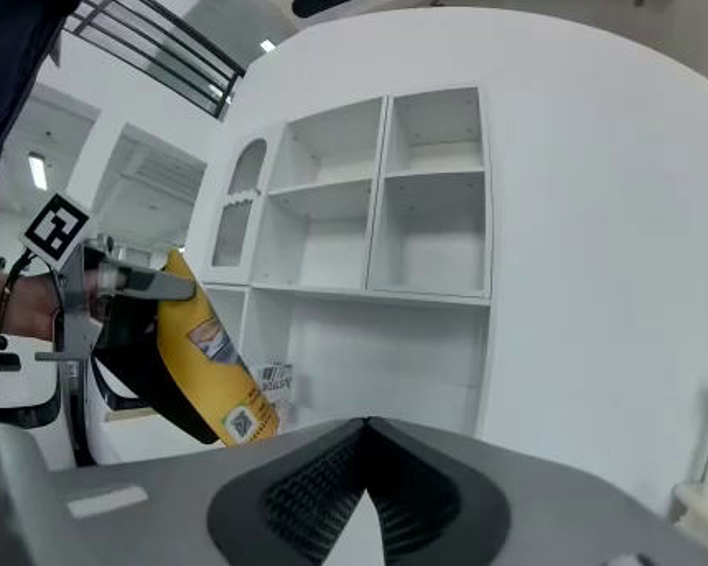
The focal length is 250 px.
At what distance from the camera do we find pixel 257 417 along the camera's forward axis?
24.4 cm

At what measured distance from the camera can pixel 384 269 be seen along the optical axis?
0.649 metres

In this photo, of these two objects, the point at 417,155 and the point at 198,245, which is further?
the point at 198,245

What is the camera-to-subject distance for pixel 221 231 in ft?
2.887

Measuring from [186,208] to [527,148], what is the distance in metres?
3.860

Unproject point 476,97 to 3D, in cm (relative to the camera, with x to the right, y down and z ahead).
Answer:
(34.7, -55.1, 58.8)

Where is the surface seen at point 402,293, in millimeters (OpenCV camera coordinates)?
(110, 24, 551)

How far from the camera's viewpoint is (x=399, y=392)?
2.481ft

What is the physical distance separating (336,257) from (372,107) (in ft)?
1.754

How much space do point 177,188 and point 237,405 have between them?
10.867 ft

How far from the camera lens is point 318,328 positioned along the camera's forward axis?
0.940 meters

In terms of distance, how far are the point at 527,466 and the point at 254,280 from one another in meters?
0.819

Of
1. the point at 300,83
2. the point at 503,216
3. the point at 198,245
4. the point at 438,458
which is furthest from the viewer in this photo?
the point at 198,245

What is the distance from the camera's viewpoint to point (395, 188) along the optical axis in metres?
0.664

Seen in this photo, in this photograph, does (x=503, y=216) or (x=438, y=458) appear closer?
(x=438, y=458)

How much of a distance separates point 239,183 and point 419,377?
96.0 cm

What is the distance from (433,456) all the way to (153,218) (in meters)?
4.988

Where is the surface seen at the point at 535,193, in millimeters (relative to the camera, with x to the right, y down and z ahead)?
(550, -285, 629)

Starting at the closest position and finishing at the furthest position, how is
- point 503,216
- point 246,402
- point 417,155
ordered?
1. point 246,402
2. point 503,216
3. point 417,155

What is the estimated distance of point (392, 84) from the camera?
0.993m

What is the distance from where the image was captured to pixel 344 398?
83.7cm

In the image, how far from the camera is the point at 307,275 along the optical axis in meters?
0.969

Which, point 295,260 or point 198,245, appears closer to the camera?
point 295,260
